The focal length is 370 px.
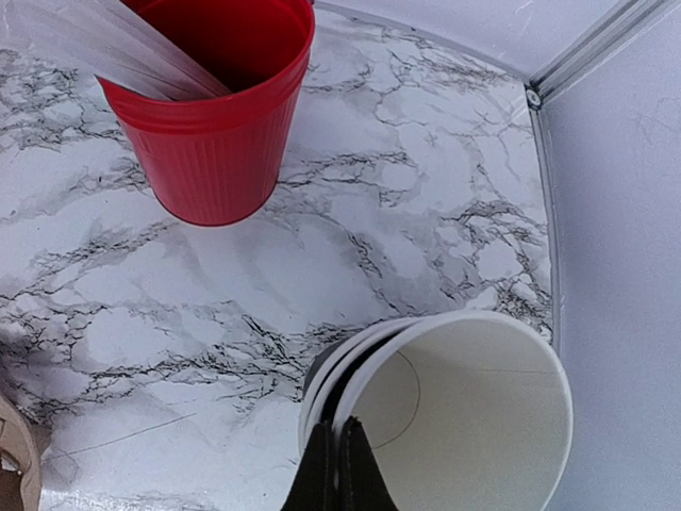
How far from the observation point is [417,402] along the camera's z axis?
0.186m

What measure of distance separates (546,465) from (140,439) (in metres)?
0.250

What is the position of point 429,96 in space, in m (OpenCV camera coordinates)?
(0.102, -0.164, 0.353)

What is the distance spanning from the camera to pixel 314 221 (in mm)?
288

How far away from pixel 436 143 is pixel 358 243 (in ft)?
0.448

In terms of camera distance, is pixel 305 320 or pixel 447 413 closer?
pixel 447 413

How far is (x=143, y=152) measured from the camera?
169 mm

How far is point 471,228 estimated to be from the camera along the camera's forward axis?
32.6 cm

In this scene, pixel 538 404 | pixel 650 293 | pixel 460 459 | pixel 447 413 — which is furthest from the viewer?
pixel 650 293

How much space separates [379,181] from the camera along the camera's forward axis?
31.2 centimetres

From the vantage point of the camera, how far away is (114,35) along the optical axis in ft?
0.370

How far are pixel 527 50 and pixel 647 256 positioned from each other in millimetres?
304

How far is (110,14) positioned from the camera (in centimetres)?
11.4

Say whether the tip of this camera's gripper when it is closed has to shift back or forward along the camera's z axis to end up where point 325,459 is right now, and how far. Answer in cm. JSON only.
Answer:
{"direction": "back", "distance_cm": 2.0}

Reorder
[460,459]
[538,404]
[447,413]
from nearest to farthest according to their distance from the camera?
[538,404]
[460,459]
[447,413]

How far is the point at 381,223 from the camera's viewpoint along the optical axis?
0.303m

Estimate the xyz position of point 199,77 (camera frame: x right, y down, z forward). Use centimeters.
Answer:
(-7.4, -9.8, 18.1)

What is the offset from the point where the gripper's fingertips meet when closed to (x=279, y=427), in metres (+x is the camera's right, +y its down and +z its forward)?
(-0.039, 0.075, 0.151)

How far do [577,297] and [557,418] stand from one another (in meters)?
0.334

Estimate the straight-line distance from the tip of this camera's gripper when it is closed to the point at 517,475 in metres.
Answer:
0.078

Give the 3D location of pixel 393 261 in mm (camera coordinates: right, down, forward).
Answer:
(50, 7, 297)

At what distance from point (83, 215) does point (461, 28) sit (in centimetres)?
46.1

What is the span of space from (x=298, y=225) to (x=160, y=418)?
0.180m

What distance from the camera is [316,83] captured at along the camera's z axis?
12.64 inches

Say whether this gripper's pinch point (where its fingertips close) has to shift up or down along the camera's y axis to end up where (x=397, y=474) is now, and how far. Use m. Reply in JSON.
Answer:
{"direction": "down", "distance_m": 0.056}

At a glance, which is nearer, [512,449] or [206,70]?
[512,449]

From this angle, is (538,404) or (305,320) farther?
(305,320)
